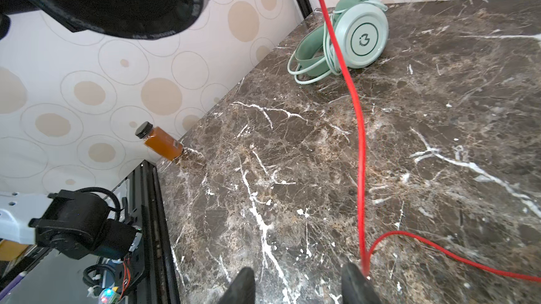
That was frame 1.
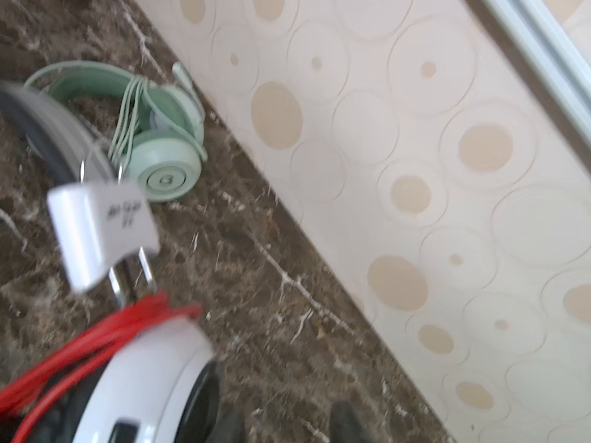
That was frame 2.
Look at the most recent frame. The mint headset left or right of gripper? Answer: left
